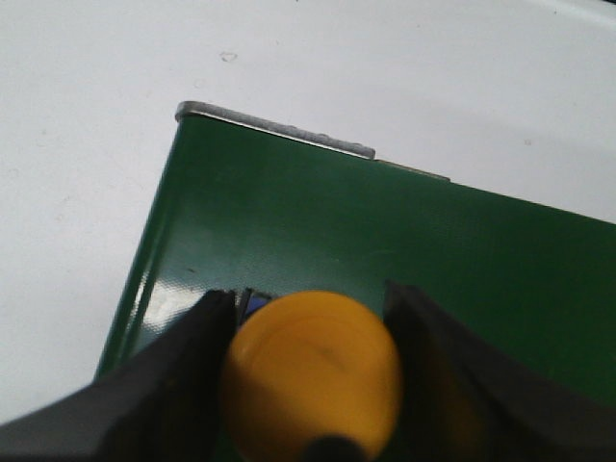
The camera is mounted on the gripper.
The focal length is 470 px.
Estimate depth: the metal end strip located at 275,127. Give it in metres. 0.186 metres, roughly.
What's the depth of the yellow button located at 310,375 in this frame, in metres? I'd say 0.097 metres.
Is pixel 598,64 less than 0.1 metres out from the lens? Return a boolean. False
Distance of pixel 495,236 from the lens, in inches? 7.4 inches from the camera.
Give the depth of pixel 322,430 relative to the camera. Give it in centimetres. It's about 9.3 centimetres away.
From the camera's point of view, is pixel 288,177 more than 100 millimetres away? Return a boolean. True
